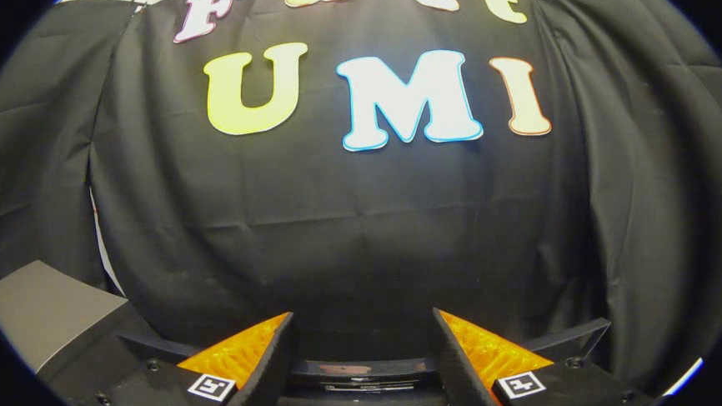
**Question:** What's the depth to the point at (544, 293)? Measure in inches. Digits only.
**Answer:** 28.3

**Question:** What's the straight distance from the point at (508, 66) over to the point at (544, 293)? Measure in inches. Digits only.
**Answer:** 33.4

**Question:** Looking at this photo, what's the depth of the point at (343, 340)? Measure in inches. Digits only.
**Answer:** 29.9

